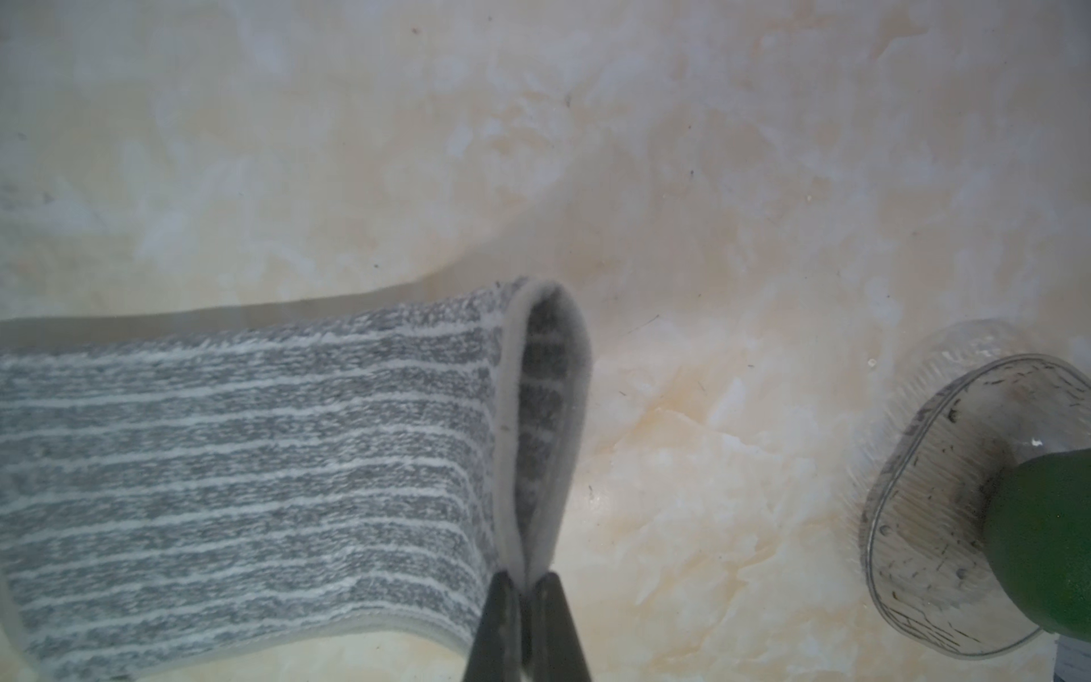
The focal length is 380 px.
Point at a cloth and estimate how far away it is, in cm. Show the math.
Position in the image: (255, 489)
Endpoints: (282, 326), (306, 636)
Span in pixels = sqrt((306 - 282)^2 + (636 - 326)^2) = 311 px
Actual span ≈ 12.7 cm
Distance from the camera = focal length * actual span / span in pixels = 380 * 12.7 / 311 = 15.5 cm
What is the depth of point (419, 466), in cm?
15.9
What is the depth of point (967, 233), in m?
0.181
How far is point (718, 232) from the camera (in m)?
0.167
